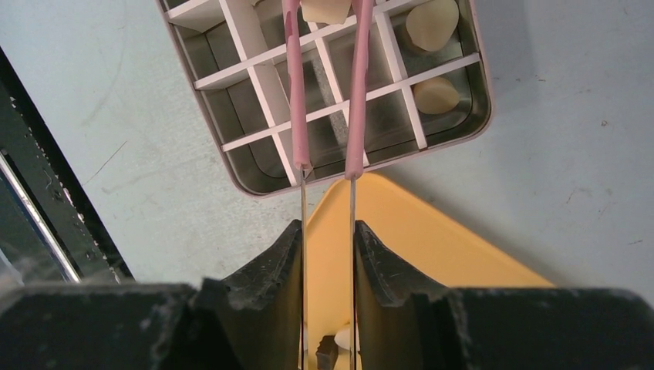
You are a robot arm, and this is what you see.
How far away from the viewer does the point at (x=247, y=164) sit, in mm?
approx. 268 millimeters

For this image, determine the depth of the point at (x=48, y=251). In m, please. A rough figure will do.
approx. 0.36 meters

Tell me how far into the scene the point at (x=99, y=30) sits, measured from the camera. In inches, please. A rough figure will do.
approx. 11 inches

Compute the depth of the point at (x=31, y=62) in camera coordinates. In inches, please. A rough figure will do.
approx. 12 inches

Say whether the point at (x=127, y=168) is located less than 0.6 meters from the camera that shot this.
yes

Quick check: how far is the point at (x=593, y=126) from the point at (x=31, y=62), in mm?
approx. 472 millimeters

